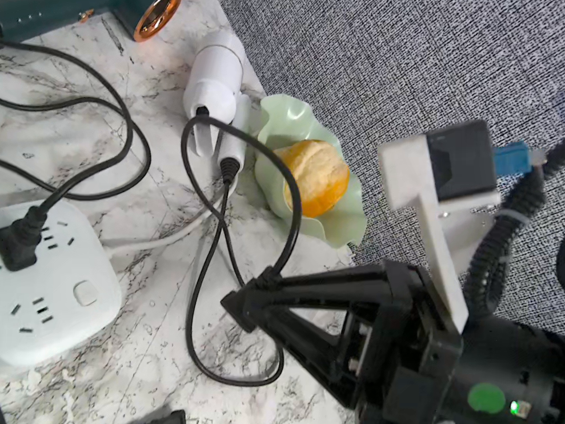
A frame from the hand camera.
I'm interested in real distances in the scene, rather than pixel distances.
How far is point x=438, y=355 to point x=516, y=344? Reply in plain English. The estimated distance from point x=516, y=344 to point x=438, y=355 is 0.041m.
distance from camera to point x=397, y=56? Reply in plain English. The distance between the camera and point x=397, y=56 comes out to 0.641m.
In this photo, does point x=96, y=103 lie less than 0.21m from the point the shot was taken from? No
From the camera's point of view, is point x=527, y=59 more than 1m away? No
